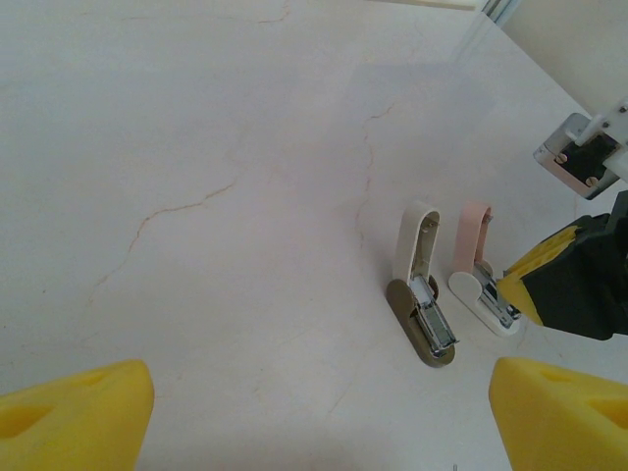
The depth at pixel [79, 318] is 20.6 centimetres.
Measured from the camera, the farther of the beige stapler at [428, 320] and pixel [452, 214] is pixel [452, 214].
From the viewpoint of this photo, pixel [9, 103] is 26.4 centimetres away.
Between the beige stapler at [428, 320] and pixel [79, 318], the distance is 21.2 centimetres.
Relative to the camera, pixel [541, 379] sits at a depth of 7.6 centimetres.
Of pixel [483, 418] and pixel [603, 126], nearest the camera position is pixel [603, 126].
The distance between the lens and pixel [231, 246] is 26.2 centimetres.
